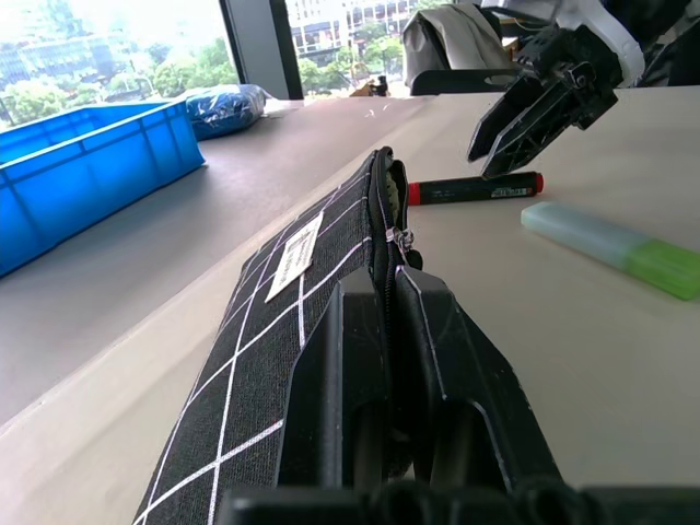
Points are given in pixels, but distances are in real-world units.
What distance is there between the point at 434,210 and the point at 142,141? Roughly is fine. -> It comes to 33 cm.
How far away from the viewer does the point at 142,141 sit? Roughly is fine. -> Estimated at 46 cm.
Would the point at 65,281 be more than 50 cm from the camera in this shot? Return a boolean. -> false
